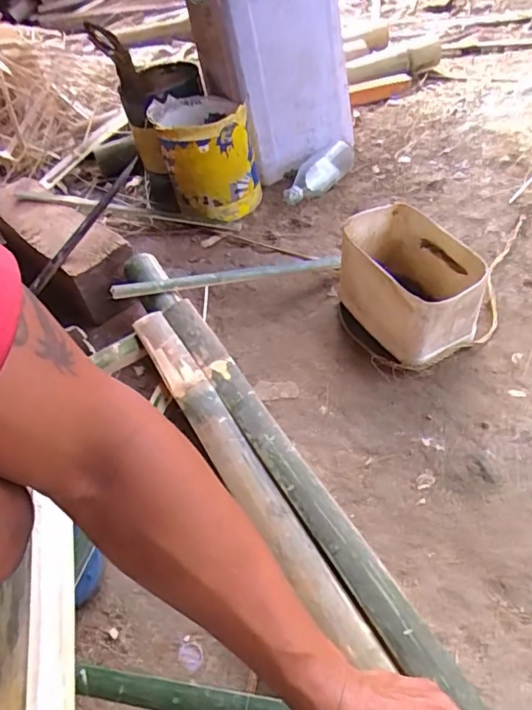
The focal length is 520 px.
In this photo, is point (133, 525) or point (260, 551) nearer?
point (133, 525)

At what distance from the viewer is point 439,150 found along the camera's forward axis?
1016 millimetres

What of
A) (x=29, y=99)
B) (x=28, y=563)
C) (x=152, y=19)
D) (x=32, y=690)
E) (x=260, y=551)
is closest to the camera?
(x=260, y=551)

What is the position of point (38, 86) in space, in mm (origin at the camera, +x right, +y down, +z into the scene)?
(-573, -675, 1317)

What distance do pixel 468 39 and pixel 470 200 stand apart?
1007mm

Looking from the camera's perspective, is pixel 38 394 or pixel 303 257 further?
pixel 303 257

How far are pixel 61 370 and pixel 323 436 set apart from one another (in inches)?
15.96

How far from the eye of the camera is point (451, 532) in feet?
1.71

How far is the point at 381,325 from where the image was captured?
648 millimetres

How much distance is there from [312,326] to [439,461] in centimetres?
24.5

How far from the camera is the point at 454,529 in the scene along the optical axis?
1.710 ft

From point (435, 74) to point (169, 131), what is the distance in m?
0.86

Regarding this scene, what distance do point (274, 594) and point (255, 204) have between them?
0.78 meters

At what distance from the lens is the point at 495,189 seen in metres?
0.87

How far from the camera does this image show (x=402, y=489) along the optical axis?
21.91 inches

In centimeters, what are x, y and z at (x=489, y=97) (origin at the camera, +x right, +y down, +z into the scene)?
(50.4, -58.0, 117.9)

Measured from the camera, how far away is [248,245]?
0.88 meters

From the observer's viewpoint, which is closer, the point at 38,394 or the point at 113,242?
the point at 38,394

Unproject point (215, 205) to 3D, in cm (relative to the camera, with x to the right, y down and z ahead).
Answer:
(-9.2, -26.8, 93.9)

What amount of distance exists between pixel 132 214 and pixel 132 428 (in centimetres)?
83.4

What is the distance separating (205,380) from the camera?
1.913ft

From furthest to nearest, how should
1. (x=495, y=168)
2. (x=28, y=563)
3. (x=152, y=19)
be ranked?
1. (x=152, y=19)
2. (x=495, y=168)
3. (x=28, y=563)

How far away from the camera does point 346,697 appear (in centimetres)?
34.4
